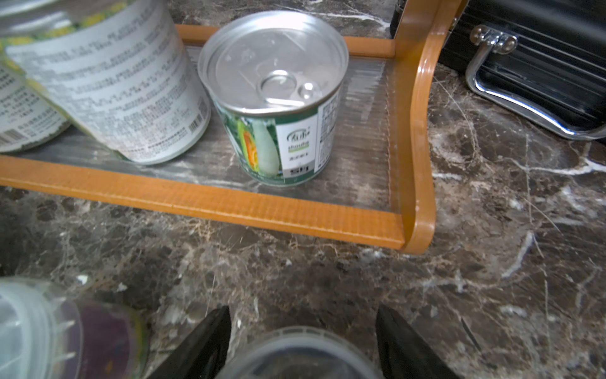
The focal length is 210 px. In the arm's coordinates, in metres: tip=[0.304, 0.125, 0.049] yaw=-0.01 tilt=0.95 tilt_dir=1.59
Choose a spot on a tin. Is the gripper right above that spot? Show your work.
Tin: pixel (272, 63)
Going straight down, the gripper lands at: (304, 315)
Offset right in the picture ≈ -0.014 m
Offset up in the picture ≈ 0.105 m
Picture right, in the arm's axes = (cos(yaw), sin(yaw)) = (cos(-0.01), sin(-0.01)) = (1.000, -0.010)
Picture up, in the arm's axes = (-sin(yaw), cos(yaw)) = (0.010, 1.000)
Move = offset right · picture right + offset up · picture up = -0.014 · (1.000, -0.010) + 0.105 · (0.010, 1.000) = (-0.013, 0.105) m
Goal = tip + move = (0.304, 0.125) + (-0.013, 0.105) = (0.291, 0.230) m
Length of the move = √((-0.013)² + 0.105²) = 0.106 m
Lined up (within 0.02 m)? 0.106 ≥ 0.02, so no
